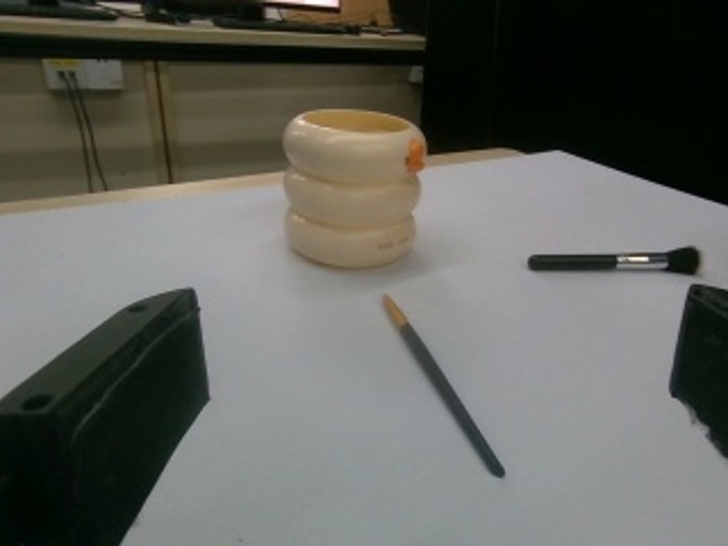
- Toward the slim brush at <679, 260>, does the cup at <353, 149> need to move up or down in the image?
- down
- State whether the slim brush at <679, 260> lies to the right or left of the cup at <353, 149> as seen in the image.
- right
- Is the cup at <353, 149> narrow enough for gripper fingers that max out at 5 centimetres?
- no
